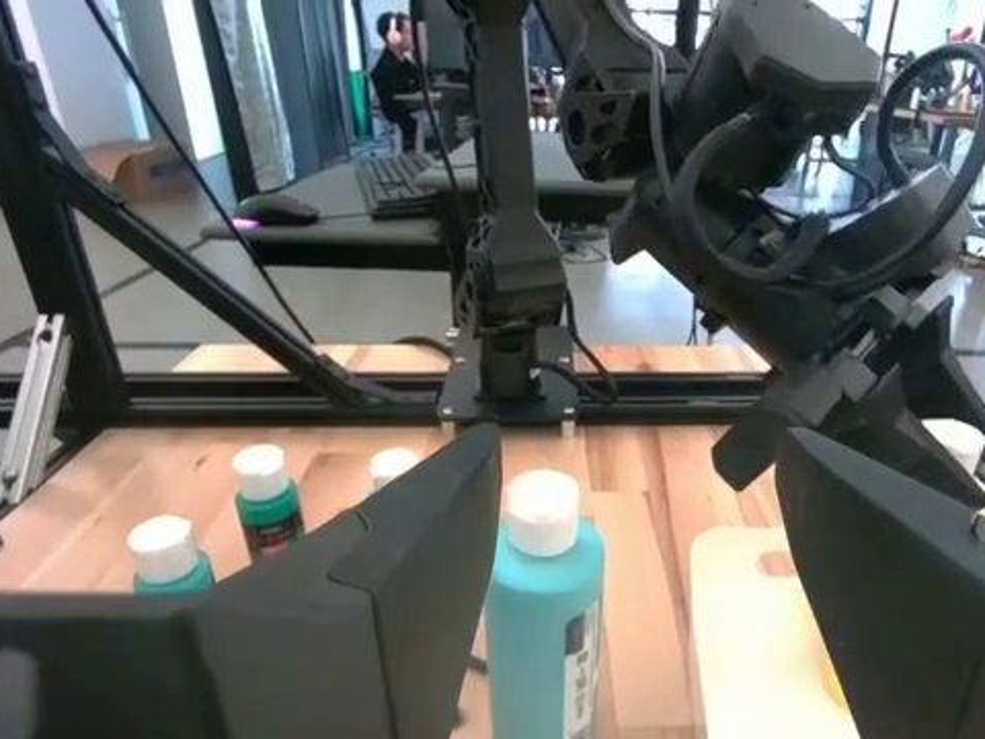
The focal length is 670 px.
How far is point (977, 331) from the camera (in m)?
3.168
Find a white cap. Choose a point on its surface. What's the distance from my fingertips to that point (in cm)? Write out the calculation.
Where the fingertips would meet: pixel (651, 486), depth ≈ 10.9 cm
White cap: pixel (544, 489), depth ≈ 25.3 cm
Forward = object depth − fingertip depth = 25.3 − 10.9 = 14.4 cm
Right of the fingertips ≈ -2.7 cm
Down from the fingertips ≈ 2.6 cm
Distance = √(forward² + right² + down²) = √(14.4² + (-2.7)² + 2.6²) = 14.9 cm
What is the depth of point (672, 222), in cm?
30.6
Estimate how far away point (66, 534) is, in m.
0.461
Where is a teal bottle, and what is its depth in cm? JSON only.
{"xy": [267, 501], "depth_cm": 37.8}
